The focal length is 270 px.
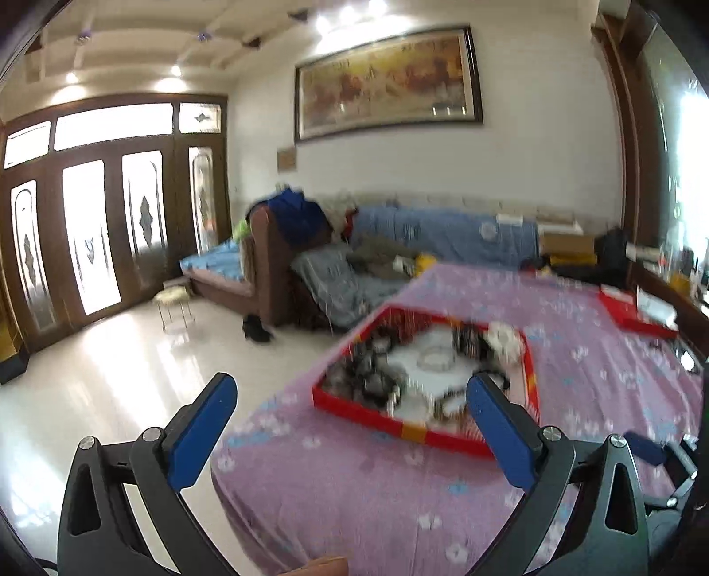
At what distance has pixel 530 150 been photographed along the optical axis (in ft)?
4.860

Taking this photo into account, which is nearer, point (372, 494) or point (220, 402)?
point (220, 402)

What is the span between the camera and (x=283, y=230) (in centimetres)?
180.5

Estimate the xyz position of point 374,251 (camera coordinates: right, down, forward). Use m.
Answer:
(0.157, -0.326, 1.971)

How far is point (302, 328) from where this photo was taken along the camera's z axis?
205.9cm

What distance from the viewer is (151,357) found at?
65.19 inches

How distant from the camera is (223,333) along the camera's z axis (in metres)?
2.014

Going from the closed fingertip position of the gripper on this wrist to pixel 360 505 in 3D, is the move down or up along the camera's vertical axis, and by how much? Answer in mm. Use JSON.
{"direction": "down", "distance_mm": 148}

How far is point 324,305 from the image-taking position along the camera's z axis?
69.73 inches

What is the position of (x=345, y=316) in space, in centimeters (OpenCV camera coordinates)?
(-4.2, 12.3, 167.2)

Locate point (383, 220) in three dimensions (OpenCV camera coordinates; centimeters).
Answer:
(23.9, -59.6, 208.2)

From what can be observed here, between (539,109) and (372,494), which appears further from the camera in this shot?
(539,109)

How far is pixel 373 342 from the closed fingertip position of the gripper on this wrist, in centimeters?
30.5

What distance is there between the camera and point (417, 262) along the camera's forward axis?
1.812m

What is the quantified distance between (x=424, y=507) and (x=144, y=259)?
3549 mm

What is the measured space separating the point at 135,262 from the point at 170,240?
0.551 metres

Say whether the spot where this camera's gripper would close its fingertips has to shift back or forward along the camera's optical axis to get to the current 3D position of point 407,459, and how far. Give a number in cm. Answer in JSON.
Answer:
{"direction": "forward", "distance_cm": 10.6}

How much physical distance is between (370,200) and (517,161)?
1.330 m

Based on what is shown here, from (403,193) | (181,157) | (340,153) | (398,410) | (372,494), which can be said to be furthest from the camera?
(181,157)

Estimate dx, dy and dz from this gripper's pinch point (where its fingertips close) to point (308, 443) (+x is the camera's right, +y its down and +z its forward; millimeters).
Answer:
(-47, 120, 125)

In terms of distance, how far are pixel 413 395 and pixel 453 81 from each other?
2.336m

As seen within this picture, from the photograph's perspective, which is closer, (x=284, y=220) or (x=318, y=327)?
(x=284, y=220)

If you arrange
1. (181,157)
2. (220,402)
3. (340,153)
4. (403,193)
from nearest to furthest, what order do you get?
1. (220,402)
2. (403,193)
3. (340,153)
4. (181,157)

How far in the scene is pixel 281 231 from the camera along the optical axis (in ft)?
5.895

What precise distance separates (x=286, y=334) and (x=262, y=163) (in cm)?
223.3

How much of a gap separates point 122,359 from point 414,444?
2.375 m

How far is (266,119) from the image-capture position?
2.697 meters
